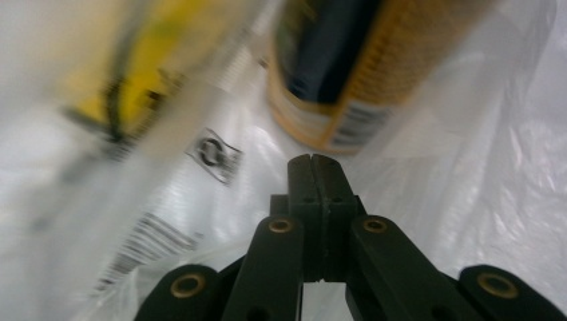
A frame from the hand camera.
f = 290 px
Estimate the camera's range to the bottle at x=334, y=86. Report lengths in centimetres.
Roughly 8.1 centimetres

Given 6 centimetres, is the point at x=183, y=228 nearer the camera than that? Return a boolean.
False

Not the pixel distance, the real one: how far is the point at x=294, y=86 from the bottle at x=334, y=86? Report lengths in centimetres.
Roughly 1.5 centimetres

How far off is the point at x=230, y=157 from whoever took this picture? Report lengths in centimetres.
Roughly 11.3 centimetres

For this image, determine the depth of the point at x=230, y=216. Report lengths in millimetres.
Roughly 108 millimetres

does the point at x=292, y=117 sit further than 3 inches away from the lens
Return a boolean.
True

